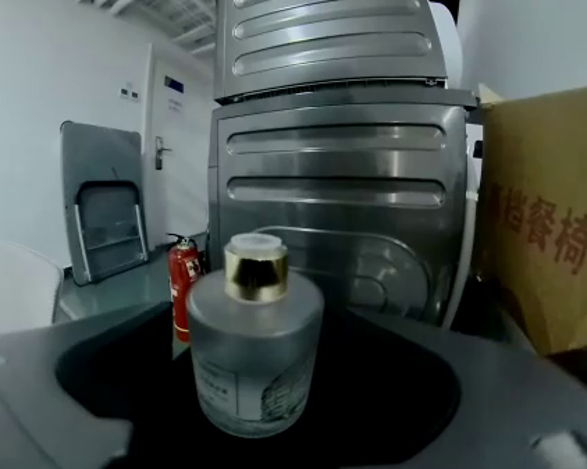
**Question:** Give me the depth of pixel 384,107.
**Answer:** 31.9 cm

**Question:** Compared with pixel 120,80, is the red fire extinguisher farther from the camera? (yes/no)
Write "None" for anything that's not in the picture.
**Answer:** No

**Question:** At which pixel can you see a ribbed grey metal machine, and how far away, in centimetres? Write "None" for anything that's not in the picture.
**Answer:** 334,202, 37.9 cm

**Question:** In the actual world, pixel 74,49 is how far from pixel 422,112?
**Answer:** 208.5 cm

